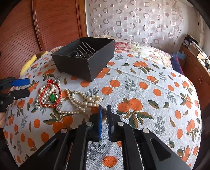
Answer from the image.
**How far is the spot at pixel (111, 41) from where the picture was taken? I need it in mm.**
195 mm

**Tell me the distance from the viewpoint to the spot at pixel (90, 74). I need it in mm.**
151 mm

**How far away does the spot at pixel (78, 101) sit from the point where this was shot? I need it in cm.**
13.9 cm

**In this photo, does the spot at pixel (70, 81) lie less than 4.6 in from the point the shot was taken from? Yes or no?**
no

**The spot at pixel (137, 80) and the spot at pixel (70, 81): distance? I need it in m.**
0.153 m

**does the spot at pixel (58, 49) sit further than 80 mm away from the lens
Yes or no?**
yes

